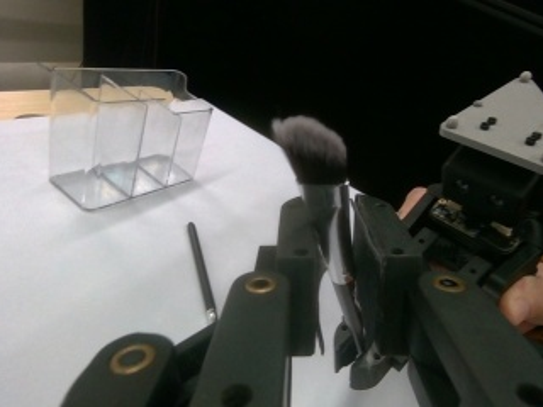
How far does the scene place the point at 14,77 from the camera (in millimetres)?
1403

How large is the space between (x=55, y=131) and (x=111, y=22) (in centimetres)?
106.1

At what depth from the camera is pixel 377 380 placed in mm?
158

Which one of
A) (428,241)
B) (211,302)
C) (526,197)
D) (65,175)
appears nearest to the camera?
(526,197)

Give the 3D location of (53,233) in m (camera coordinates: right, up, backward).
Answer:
(-0.165, -0.023, -0.291)

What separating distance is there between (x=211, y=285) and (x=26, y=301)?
12.0 centimetres

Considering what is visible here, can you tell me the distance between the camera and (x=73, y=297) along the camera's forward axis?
0.824ft

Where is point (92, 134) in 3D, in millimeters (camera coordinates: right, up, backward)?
(-133, 51, -286)

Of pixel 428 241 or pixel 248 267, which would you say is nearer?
pixel 428 241

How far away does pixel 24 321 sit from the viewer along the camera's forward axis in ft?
0.751

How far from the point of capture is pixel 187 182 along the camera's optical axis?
40.8 cm

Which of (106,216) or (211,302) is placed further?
(106,216)

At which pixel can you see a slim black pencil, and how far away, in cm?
(201,270), 30.1 cm

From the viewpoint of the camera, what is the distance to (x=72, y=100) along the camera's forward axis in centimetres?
28.3

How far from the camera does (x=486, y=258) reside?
189 millimetres

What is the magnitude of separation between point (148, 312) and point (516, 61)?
87.1 centimetres

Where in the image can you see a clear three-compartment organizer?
(124,134)

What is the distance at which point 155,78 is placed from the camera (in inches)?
14.25

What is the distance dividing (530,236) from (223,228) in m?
0.257

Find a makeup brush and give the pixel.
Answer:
[313, 156]
